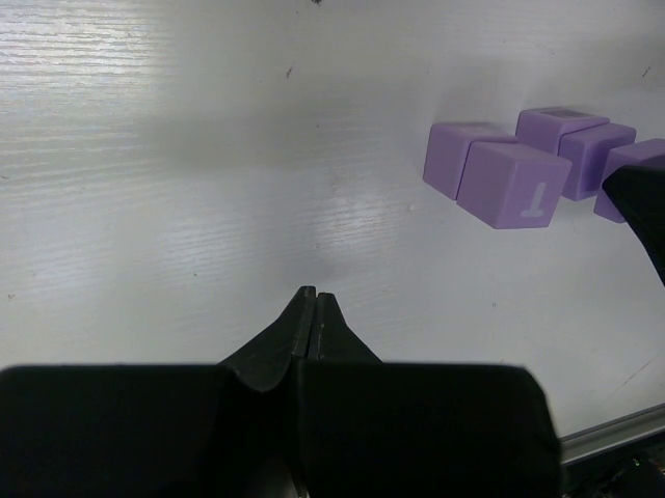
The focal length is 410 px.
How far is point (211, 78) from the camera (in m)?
0.163
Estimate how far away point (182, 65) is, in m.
0.158
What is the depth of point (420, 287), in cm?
25.2
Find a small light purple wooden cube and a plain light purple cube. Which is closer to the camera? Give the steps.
Small light purple wooden cube: pixel (541, 127), depth ≈ 20.1 cm
Plain light purple cube: pixel (513, 182), depth ≈ 15.9 cm
Compare the depths: 15.9 < 20.1
Answer: plain light purple cube
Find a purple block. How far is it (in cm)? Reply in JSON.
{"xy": [587, 147], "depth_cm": 17.9}
